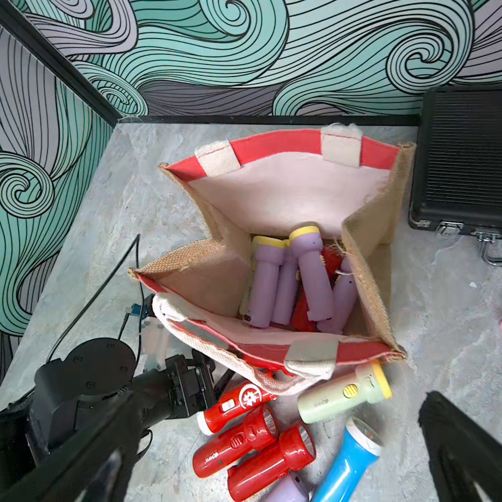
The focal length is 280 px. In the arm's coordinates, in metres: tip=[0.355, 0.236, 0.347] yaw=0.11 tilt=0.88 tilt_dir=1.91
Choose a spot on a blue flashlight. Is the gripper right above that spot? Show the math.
Blue flashlight: pixel (360, 450)
Going straight down, the gripper lands at: (335, 380)
Offset right in the image ~ 0.025 m
Offset up in the image ~ -0.071 m
Image right, in the arm's axes = (cos(yaw), sin(yaw)) = (cos(0.11), sin(0.11)) = (0.994, 0.110)
Image up, in the arm's axes = (-sin(yaw), cos(yaw)) = (-0.110, 0.994)
Move = offset right * image right + offset up * image up = 0.025 * (0.994, 0.110) + (-0.071) * (-0.110, 0.994) = (0.033, -0.068) m
Target = tip + move = (0.355, 0.236) + (0.033, -0.068) = (0.388, 0.168) m
Length of the move = sqrt(0.033**2 + (-0.068)**2) = 0.076 m
Lined up (within 0.02 m)? 0.076 >= 0.02, so no
